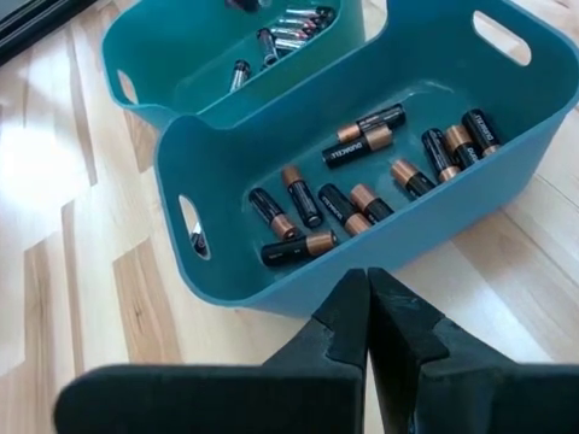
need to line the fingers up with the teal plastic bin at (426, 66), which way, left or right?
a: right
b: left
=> a
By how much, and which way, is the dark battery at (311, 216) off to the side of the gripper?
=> left: 0.019 m
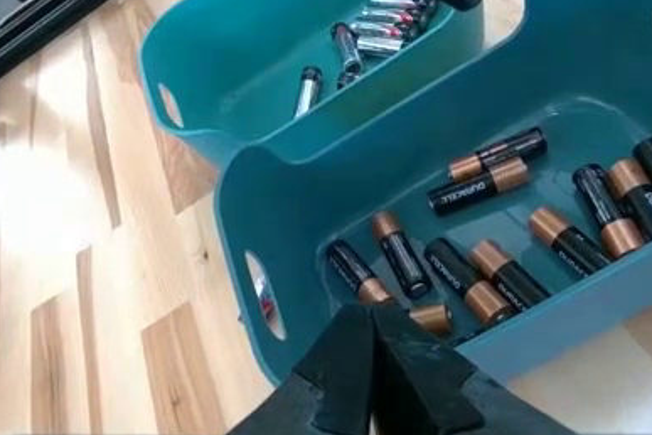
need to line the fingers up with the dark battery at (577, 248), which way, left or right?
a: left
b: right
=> b
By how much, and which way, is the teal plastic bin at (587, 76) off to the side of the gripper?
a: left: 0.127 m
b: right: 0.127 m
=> b
